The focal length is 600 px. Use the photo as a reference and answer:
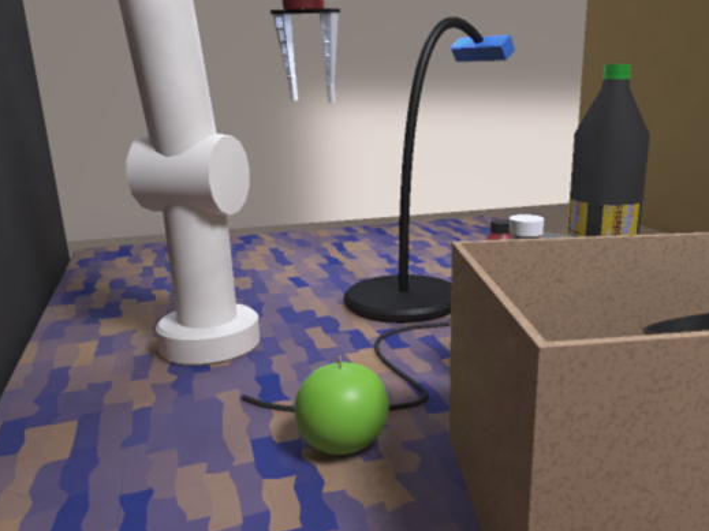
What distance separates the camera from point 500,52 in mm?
795

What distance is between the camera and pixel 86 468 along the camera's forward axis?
49.3 cm

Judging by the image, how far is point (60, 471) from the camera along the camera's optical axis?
49.2 cm

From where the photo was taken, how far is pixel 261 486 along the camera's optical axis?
0.453 m

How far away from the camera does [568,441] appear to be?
0.271m

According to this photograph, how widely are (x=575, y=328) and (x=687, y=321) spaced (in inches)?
3.39

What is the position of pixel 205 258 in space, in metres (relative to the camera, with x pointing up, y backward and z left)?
(0.007, -0.652, 0.150)

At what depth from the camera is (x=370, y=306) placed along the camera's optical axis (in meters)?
0.763

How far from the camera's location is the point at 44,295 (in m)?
0.933

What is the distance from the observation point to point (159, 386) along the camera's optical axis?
0.620m

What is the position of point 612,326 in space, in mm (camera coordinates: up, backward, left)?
(-51, -469, -213)

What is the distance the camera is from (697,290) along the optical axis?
46.3 cm

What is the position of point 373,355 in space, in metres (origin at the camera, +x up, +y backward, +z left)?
(-0.099, -0.663, -0.022)
